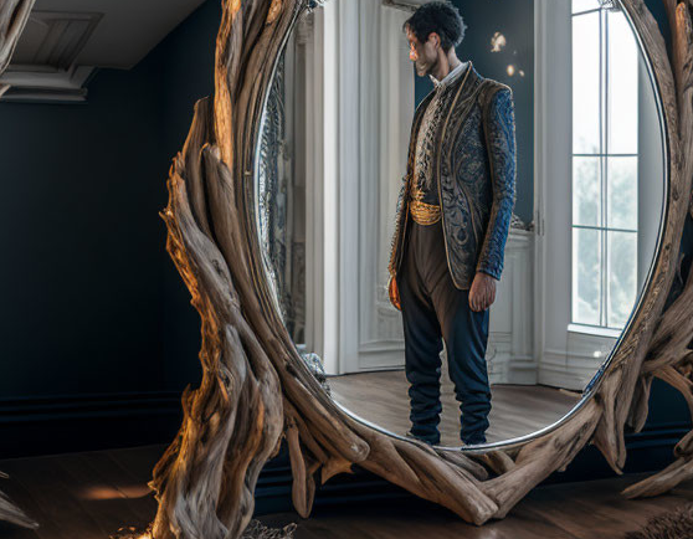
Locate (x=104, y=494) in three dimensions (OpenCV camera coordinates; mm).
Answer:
(-603, 562, 2697)

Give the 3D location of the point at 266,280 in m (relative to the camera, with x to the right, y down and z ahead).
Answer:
(-0.19, 0.02, 2.50)

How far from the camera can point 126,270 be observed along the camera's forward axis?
2.64 metres

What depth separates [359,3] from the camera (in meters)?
2.57

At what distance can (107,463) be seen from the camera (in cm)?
271

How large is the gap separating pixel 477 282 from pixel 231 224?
25.9 inches

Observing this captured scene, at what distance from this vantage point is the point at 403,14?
260cm

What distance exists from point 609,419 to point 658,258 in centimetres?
46

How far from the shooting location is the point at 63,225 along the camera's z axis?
259 centimetres

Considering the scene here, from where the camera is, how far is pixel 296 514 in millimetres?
2693

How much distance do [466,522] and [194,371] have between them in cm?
78

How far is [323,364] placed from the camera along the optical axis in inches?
102

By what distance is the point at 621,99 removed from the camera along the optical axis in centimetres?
284

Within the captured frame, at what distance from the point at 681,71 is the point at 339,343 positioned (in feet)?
4.08

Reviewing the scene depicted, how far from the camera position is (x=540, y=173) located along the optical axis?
2.74 m

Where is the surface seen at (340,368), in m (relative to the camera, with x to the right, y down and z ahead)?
(-0.01, 0.24, 2.60)

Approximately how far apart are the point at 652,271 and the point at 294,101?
1.11 metres

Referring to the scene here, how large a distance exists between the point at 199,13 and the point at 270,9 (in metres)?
0.17
